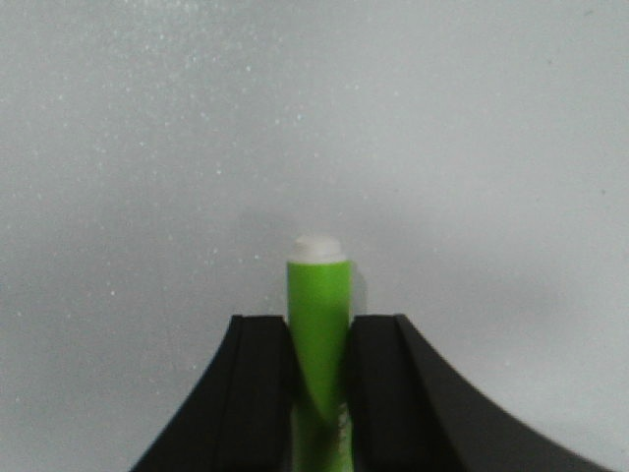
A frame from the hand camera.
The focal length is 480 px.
Q1. Could you estimate how far point (457, 59) is from the camera? Answer in inches. Roughly is fine.
A1. 5 inches

Q2. Please tell me the depth of point (201, 190) as seen from the camera. Answer in inches. Roughly is fine.
A2. 5 inches

Q3. What distance separates point (46, 67) from point (457, 59)? Answer in inches. Roughly is fine.
A3. 4 inches

Q4. camera to point (321, 133) distance pls
Answer in inches. Roughly is fine.
A4. 5 inches

Q5. In this picture, how far from the camera is point (597, 431)? Answer in inches. Roughly is fine.
A5. 5 inches

Q6. Tell me how far into the scene point (543, 209) sits, measured from the camera. Answer in inches. Roughly is fine.
A6. 5 inches

Q7. distance from point (597, 431) to point (321, 133)? Answer in inches. Roughly is fine.
A7. 4 inches

